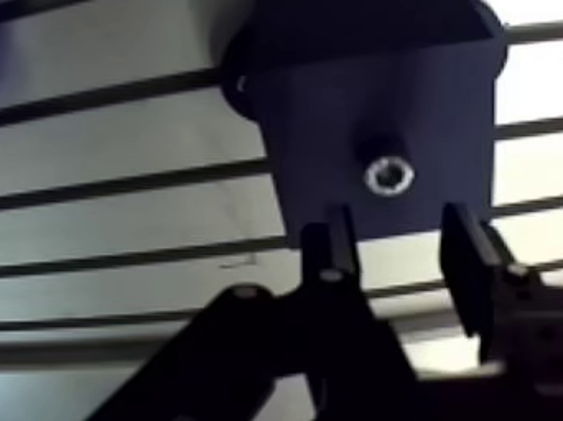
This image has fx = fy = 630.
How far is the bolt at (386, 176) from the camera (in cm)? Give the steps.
True size ≈ 1.6 cm
Opposite edges: (364, 176), (414, 176)
Size in pixels = 414 - 364 = 50 px
Distance from the camera = focal length * true size / size in pixels = 630 * 1.6 / 50 = 20.2 cm
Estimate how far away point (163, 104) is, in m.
0.273
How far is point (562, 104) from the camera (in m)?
0.271
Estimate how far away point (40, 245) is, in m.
0.326
